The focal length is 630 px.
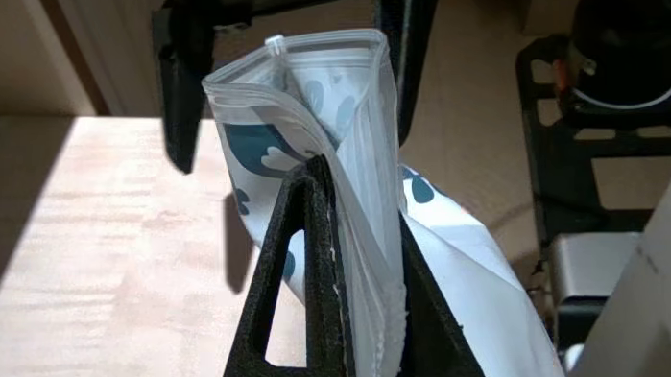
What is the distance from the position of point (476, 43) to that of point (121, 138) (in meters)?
1.308

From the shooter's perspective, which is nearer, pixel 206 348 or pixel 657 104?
pixel 206 348

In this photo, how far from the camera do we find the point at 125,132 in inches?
17.26

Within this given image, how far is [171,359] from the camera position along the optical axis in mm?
336

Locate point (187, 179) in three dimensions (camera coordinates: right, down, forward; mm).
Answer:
(-98, -6, 411)

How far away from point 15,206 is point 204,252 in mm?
140

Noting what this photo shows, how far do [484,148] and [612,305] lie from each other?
3.607ft

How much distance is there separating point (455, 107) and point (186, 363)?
1229 millimetres

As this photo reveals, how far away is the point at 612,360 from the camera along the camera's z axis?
32.8 cm

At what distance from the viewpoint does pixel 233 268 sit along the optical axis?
1.213 feet

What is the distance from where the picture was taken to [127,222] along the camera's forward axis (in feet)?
1.288

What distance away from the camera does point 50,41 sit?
1.277 ft

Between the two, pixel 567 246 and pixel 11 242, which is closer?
pixel 11 242

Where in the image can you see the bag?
(324, 105)

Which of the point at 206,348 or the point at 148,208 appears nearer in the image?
the point at 206,348

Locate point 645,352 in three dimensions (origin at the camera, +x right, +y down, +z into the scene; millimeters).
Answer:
(135, 72, 284)

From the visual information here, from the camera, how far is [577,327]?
449 mm

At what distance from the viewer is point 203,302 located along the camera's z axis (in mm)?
356
